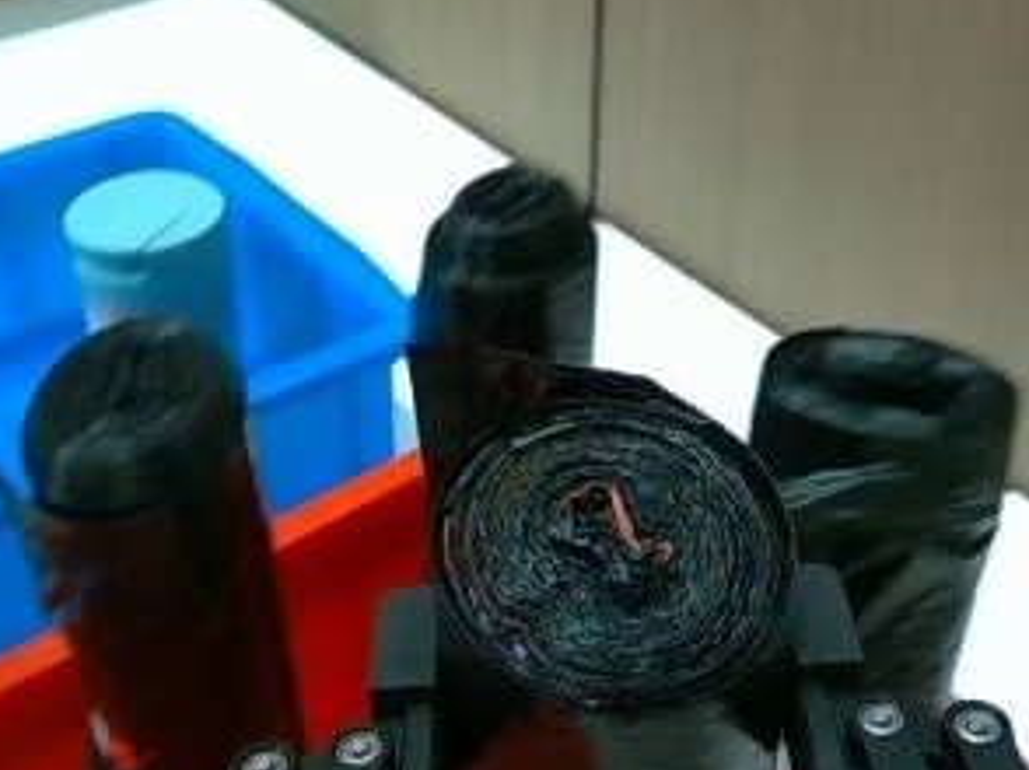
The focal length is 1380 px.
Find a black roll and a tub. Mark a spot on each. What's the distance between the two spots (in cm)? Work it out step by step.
Black roll: at (607, 565), depth ≈ 14.5 cm
Tub: at (148, 246), depth ≈ 41.9 cm
Difference in the image plane ≈ 13.6 cm
Depth difference = 41.9 − 14.5 = 27.4 cm
Straight-line distance = √(difference in the image plane² + depth difference²) = √(13.6² + 27.4²) = 30.6 cm
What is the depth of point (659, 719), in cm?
13.6
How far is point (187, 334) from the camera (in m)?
0.243
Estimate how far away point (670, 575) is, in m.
0.144
